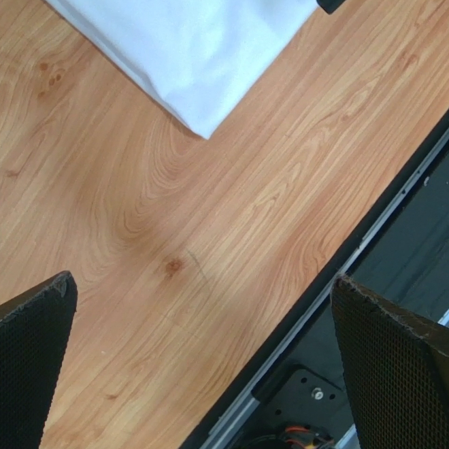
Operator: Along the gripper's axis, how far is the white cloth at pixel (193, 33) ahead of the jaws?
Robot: ~0.228 meters.
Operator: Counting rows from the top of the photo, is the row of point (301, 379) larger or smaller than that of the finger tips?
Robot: Larger.
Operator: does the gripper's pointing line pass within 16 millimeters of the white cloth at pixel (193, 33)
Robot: Nope.
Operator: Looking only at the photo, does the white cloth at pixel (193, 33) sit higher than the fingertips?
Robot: Yep.
